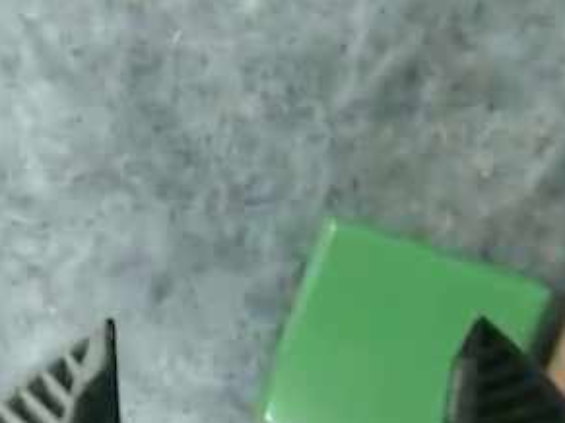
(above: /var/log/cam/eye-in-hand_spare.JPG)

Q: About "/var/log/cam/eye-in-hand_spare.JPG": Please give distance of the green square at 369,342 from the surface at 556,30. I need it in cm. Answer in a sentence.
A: My estimate is 5 cm.
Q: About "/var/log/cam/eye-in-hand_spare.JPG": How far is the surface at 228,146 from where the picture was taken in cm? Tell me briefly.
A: Looks like 13 cm.
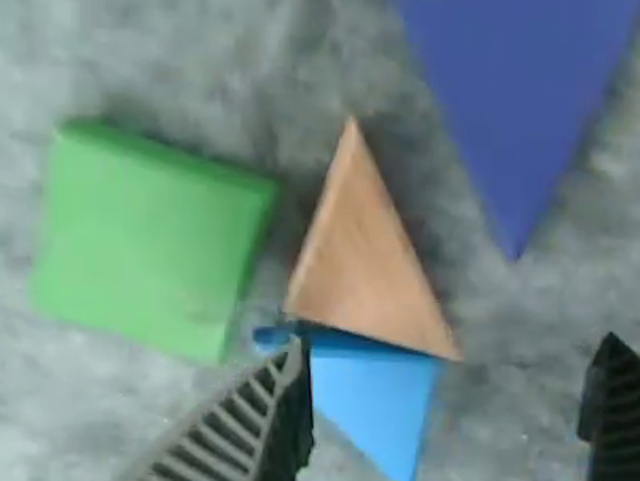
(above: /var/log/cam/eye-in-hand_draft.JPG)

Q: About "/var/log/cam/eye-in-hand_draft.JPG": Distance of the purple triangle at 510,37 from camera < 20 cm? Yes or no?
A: Yes
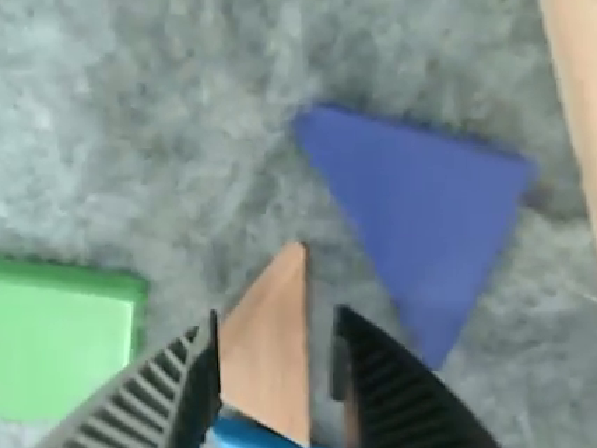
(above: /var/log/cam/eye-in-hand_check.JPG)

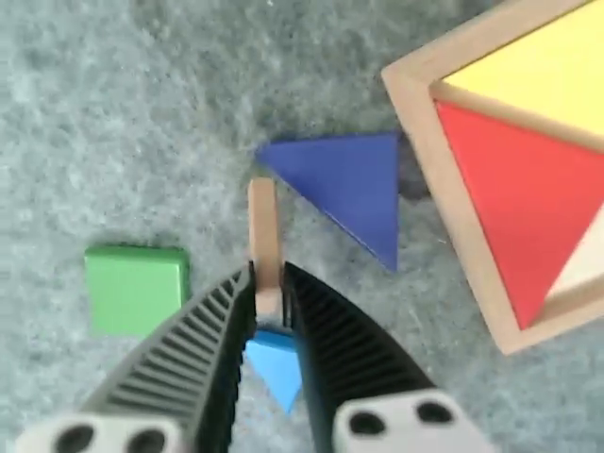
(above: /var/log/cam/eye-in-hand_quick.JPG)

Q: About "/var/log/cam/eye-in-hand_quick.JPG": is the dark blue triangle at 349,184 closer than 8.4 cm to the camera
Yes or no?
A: No
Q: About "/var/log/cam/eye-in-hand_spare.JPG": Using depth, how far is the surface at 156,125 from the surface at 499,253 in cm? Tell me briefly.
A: About 5 cm apart.
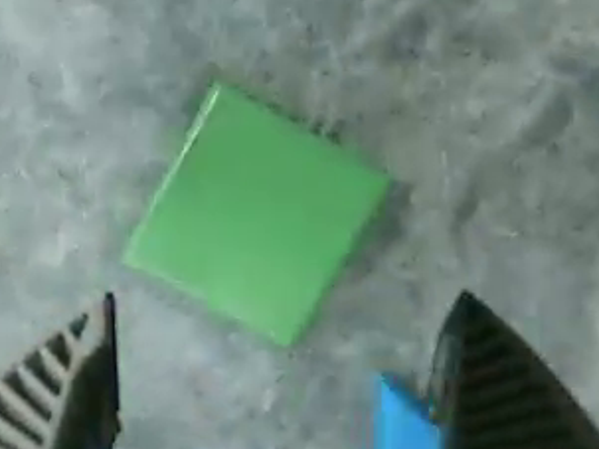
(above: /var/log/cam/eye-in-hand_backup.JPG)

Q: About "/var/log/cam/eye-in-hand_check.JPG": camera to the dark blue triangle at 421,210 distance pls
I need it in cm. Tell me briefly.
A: Roughly 11 cm from the viewpoint.
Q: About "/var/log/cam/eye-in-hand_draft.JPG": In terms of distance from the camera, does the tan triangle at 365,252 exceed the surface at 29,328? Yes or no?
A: No
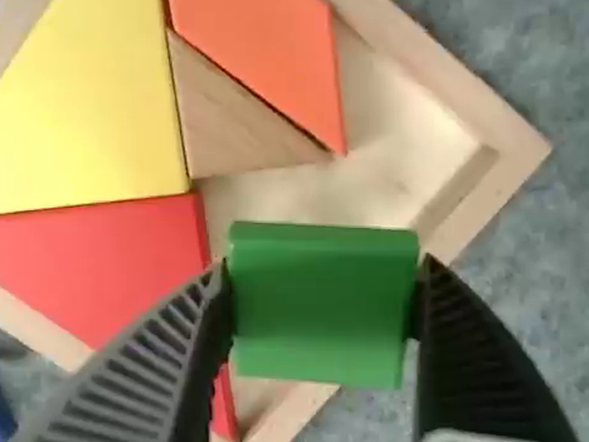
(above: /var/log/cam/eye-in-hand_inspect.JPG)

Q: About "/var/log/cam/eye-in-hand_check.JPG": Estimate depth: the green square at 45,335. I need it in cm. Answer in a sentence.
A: Its depth is about 12 cm.
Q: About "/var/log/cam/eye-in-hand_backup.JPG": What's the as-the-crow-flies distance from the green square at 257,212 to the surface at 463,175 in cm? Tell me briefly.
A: Approximately 4 cm.
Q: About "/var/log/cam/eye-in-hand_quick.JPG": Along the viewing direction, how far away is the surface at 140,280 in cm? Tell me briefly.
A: Estimated at 14 cm.
